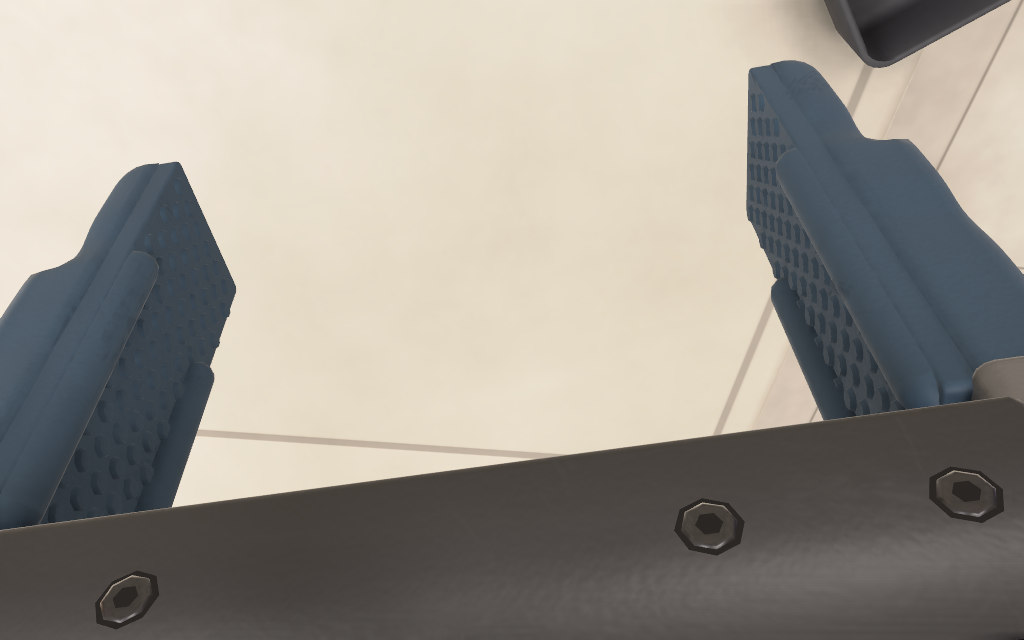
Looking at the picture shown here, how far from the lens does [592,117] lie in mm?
379

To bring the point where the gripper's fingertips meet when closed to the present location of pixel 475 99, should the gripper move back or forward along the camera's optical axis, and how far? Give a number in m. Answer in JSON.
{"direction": "forward", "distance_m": 0.220}

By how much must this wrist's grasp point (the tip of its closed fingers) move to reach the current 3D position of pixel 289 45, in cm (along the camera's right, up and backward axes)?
(-8.4, 8.9, -20.2)

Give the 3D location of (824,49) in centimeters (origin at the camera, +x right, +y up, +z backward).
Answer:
(13.1, 11.3, -36.3)

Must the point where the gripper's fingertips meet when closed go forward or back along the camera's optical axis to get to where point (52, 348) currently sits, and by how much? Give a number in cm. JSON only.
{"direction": "back", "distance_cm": 4.3}

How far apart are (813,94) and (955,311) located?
0.168 ft

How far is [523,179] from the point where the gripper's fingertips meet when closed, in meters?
0.25

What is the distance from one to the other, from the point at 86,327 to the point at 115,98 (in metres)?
0.29

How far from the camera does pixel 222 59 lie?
357mm

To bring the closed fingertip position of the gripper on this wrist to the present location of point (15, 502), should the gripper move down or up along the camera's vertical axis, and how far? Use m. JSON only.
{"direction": "down", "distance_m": 0.042}

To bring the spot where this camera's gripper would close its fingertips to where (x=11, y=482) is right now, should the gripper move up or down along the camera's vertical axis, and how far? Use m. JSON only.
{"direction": "down", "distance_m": 0.041}

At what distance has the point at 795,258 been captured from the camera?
12.5cm

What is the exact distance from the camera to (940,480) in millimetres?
61

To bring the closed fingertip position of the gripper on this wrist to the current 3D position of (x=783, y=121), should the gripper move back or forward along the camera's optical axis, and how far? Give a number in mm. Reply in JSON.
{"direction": "back", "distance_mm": 27}

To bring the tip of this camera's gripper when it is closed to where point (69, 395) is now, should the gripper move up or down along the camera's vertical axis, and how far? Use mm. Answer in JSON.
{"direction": "down", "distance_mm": 32}

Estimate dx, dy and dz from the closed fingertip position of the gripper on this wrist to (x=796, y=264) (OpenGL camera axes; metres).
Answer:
(0.048, -0.015, 0.026)

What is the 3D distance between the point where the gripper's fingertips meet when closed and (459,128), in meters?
0.24

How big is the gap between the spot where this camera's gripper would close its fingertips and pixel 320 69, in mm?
236

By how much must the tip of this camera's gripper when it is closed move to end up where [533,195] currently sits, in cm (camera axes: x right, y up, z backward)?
(1.7, 3.4, -25.1)

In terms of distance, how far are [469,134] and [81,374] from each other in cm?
29.2
